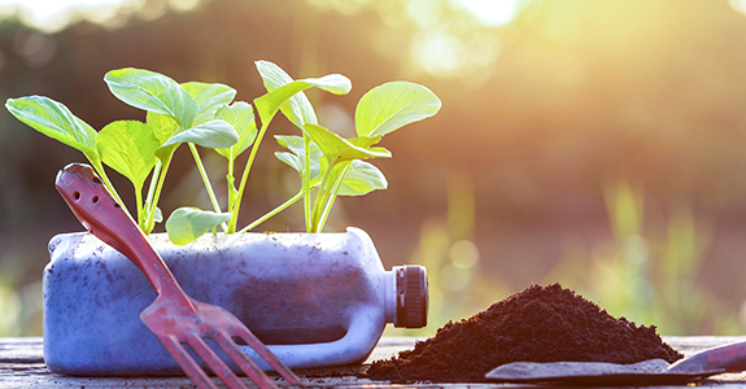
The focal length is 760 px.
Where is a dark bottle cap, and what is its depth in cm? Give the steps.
Position in the image: (411, 296)
Opposite edges: (410, 265), (411, 327)
Size in the image = sqrt((411 - 410)^2 + (327 - 265)^2) = 62 px
True size ≈ 4.4 cm
Depth = focal length * true size / size in the image = 760 * 4.4 / 62 = 53.9 cm
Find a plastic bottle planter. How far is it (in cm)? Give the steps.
Position in the image: (239, 280)
Opposite edges: (44, 306), (426, 288)
Size in the image = sqrt((426 - 44)^2 + (306 - 288)^2) = 382 px
True size ≈ 26.3 cm
Depth = focal length * true size / size in the image = 760 * 26.3 / 382 = 52.3 cm
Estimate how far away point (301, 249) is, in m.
0.530
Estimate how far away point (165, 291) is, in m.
0.487
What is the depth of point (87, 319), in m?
0.514
